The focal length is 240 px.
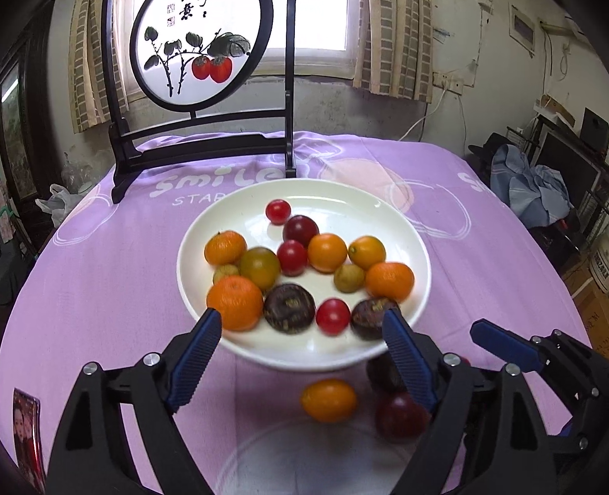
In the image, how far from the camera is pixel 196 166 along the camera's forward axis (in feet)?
1.34

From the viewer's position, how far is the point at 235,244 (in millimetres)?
216

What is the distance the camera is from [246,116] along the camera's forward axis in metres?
0.35

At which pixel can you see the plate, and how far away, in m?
[347, 211], 0.307 m

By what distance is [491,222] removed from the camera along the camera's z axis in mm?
313

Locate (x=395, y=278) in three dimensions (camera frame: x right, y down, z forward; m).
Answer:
(0.076, 0.026, 0.189)

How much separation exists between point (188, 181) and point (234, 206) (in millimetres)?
154

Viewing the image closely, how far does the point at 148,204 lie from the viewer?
32.3 centimetres

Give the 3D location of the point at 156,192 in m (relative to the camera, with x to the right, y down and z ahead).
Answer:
(-0.258, -0.097, 0.349)

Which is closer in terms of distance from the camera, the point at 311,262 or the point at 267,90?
the point at 311,262

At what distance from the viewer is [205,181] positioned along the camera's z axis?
0.37 meters

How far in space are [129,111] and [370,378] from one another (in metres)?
1.29

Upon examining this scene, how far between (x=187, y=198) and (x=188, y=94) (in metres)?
0.19

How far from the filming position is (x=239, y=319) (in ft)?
0.55

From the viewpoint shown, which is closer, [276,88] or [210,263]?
[210,263]

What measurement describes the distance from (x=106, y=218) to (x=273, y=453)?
41.2 cm

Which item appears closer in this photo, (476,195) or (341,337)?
(341,337)

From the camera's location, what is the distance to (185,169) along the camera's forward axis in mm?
399
